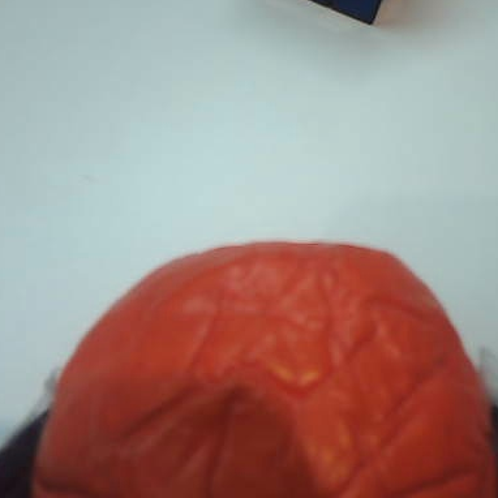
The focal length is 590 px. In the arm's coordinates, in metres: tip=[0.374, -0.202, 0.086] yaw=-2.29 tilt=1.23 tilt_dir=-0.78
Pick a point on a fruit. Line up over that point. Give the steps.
Fruit: pixel (267, 329)
Spot straight below the gripper: (271, 423)
Offset right in the picture: about -0.003 m
Offset up in the picture: about 0.005 m
Picture right, in the arm's axes = (cos(yaw), sin(yaw)) = (cos(-2.29), sin(-2.29)) = (-0.659, -0.752)
Picture up, in the arm's axes = (-sin(yaw), cos(yaw)) = (0.752, -0.659)
Move = offset right * picture right + offset up * picture up = -0.003 * (-0.659, -0.752) + 0.005 * (0.752, -0.659) = (0.006, -0.001) m
Goal = tip + move = (0.374, -0.202) + (0.006, -0.001) = (0.380, -0.203) m
Length of the move = sqrt(0.006^2 + (-0.001)^2) = 0.006 m
Lined up to begin with (within 0.02 m)? 0.006 < 0.02, so yes
